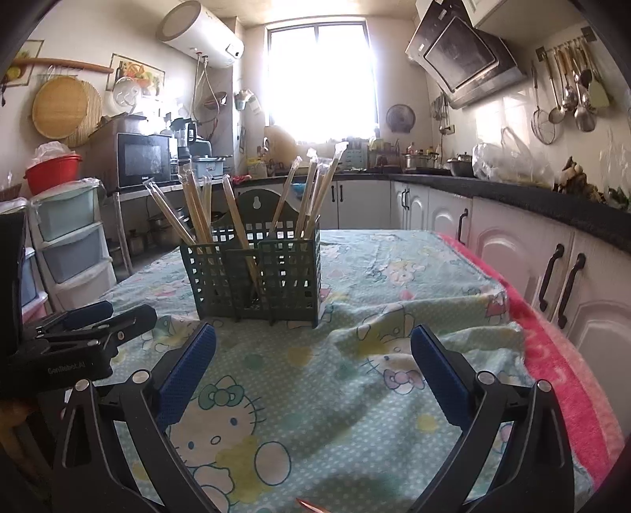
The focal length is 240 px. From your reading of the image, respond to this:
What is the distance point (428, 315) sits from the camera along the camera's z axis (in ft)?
0.88

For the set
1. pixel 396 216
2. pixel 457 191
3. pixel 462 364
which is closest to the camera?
pixel 462 364

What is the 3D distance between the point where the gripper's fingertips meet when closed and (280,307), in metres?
0.17

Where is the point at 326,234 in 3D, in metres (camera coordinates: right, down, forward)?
(0.038, -0.072, 0.691)

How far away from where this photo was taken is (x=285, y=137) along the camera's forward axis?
2.20 meters

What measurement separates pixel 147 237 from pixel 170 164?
17.22 inches

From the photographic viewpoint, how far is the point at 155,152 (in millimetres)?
963

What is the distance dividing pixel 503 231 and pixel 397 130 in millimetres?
2005

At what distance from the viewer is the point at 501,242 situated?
1.445ft

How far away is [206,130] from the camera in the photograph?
1.84 metres

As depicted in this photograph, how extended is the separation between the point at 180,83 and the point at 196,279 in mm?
2077

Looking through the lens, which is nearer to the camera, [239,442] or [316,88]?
[239,442]

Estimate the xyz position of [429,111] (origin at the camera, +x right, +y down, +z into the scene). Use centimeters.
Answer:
(114.6, -146.2, 187.1)

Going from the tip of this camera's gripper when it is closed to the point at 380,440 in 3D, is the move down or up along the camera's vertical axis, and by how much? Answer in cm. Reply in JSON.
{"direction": "down", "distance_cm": 9.1}

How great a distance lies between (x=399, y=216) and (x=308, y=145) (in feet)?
4.19

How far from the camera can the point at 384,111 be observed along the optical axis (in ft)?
6.48

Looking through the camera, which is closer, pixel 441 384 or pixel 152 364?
pixel 441 384

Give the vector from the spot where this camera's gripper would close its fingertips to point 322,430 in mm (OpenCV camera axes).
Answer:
(6, 91, 19)

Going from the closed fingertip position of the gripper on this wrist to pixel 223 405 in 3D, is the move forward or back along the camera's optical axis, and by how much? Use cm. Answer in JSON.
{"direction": "forward", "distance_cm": 4.4}

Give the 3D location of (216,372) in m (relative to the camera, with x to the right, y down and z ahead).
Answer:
(-0.097, 0.113, 0.210)

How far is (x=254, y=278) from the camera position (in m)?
0.29

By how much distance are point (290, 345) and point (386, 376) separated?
10.7 cm

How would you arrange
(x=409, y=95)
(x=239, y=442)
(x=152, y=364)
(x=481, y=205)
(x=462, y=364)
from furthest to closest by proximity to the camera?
(x=409, y=95), (x=481, y=205), (x=152, y=364), (x=239, y=442), (x=462, y=364)

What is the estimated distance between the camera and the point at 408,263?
1.502 ft

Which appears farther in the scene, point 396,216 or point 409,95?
point 409,95

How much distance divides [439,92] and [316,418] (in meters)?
2.44

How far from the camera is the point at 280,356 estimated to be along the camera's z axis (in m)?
0.23
